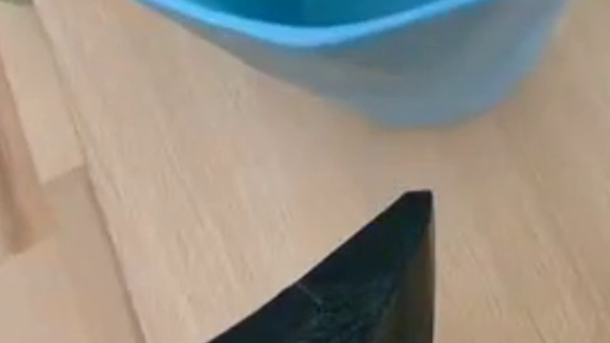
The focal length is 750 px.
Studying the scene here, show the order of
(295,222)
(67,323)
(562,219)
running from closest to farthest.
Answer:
(562,219), (295,222), (67,323)

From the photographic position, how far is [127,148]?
0.711 ft

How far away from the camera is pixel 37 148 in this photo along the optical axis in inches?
15.61

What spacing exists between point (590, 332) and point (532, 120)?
54 millimetres

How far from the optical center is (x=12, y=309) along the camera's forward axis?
0.386 meters

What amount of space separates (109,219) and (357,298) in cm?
15.2

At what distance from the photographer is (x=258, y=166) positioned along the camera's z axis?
205mm

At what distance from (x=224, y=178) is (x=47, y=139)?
8.46 inches

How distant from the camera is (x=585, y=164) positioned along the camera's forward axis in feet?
0.589

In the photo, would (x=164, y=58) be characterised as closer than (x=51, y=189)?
Yes

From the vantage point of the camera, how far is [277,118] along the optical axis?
205 millimetres

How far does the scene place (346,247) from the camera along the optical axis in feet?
0.284

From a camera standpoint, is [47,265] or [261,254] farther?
[47,265]

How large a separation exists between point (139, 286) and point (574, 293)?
0.111 meters

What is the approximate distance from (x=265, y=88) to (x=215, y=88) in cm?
1.4

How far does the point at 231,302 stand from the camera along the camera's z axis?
201mm

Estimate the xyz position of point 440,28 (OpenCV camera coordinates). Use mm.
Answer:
(20, -21, 108)

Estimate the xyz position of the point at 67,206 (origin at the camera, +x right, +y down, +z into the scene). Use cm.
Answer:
(-10.8, 1.5, 38.7)

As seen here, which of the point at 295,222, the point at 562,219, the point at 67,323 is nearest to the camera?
the point at 562,219

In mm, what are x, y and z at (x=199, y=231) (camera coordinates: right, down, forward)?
(-26, 15, 207)

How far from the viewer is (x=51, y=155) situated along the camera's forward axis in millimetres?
394
